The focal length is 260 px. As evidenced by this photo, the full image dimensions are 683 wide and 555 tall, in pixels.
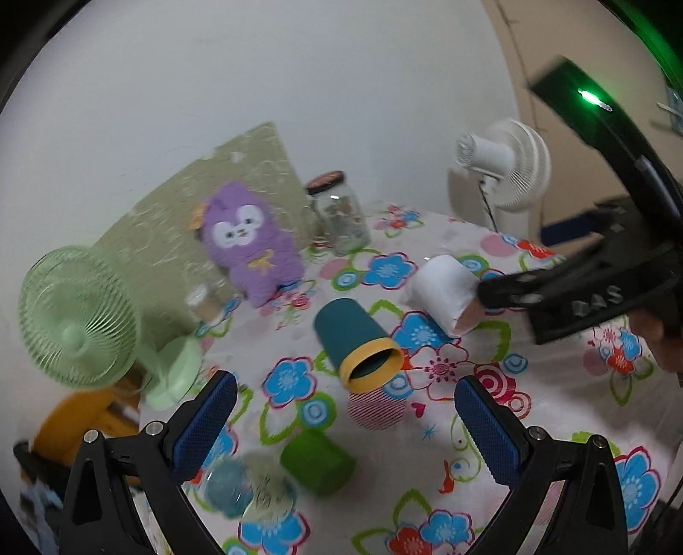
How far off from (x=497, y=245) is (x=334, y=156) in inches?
15.26

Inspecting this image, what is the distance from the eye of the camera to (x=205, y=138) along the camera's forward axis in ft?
1.219

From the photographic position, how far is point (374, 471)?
7.83 inches

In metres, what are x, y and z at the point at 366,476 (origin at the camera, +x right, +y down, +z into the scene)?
(0.021, 0.162, 0.198)

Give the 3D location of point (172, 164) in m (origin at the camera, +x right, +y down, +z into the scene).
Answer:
(-0.314, -0.244, 0.358)

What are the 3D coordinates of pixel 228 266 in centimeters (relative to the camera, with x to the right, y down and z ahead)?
(-20.3, -5.6, 42.9)

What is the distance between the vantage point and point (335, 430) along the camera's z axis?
24.4 centimetres

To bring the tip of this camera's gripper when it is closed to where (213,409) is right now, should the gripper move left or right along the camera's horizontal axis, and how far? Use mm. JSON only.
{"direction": "left", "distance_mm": 50}

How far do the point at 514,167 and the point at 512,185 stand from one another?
53 mm

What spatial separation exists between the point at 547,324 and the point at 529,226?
4.716 feet

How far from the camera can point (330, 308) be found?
1.001 feet

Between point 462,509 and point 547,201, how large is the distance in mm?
1322

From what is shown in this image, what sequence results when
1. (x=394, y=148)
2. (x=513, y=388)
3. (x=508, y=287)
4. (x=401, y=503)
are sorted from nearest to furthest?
(x=508, y=287)
(x=401, y=503)
(x=513, y=388)
(x=394, y=148)

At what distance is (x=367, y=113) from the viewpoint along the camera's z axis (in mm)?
511

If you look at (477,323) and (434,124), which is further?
(434,124)

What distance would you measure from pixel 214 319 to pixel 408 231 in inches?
16.13

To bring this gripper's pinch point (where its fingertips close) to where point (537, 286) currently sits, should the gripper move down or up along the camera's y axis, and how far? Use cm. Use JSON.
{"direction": "up", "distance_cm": 4.0}

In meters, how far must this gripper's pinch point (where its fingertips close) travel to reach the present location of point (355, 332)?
0.128

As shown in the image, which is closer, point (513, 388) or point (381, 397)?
point (513, 388)

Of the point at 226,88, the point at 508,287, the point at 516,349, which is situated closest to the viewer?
the point at 508,287

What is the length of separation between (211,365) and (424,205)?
2.239ft

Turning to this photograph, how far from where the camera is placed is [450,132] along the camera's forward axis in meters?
0.652

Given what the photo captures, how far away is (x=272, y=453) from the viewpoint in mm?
244

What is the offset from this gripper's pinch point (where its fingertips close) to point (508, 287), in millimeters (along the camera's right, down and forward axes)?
(85, -40, -14)

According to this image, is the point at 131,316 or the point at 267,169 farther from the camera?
the point at 267,169

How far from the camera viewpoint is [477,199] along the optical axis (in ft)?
2.746

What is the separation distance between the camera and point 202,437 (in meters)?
0.073
